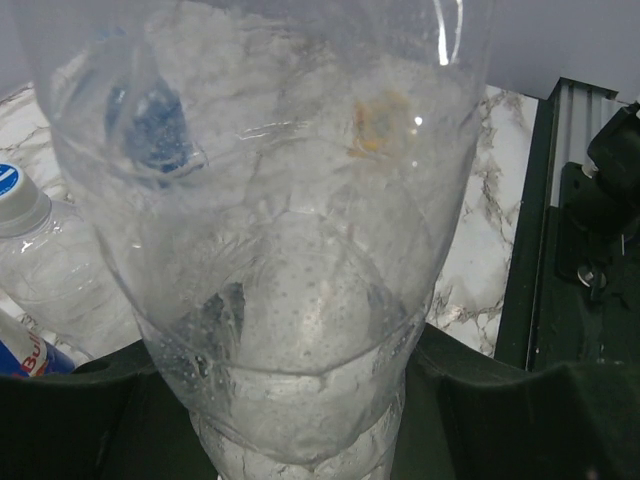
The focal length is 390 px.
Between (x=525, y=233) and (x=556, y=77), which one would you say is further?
(x=556, y=77)

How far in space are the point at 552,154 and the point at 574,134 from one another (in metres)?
0.07

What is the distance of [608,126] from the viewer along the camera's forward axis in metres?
0.39

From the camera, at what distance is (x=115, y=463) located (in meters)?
0.06

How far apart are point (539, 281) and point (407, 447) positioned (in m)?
0.41

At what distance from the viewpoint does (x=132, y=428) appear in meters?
0.06

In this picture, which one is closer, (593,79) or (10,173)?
(10,173)

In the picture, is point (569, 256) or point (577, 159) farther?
point (577, 159)

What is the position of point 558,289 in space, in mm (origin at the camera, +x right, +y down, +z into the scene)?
(257, 49, 423)

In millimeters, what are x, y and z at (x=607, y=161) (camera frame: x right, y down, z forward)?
(289, -84, 393)

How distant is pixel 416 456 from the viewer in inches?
3.02

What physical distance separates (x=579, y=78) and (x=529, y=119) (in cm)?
14.3

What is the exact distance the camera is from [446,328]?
0.39 meters

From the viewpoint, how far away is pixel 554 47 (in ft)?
2.02

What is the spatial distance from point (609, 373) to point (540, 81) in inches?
30.53

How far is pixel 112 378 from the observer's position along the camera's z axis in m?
0.07

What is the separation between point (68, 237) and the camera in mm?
217
